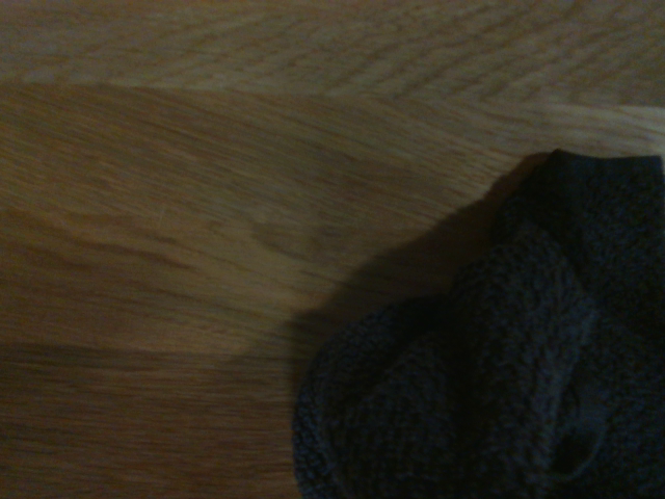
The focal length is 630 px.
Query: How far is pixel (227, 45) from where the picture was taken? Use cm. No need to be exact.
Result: 25
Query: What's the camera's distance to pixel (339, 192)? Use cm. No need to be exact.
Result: 24
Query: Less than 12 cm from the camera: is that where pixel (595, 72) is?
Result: no
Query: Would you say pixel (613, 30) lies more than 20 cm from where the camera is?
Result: yes
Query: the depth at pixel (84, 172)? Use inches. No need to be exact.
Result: 10
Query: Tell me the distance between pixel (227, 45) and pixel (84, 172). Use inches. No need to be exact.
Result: 3
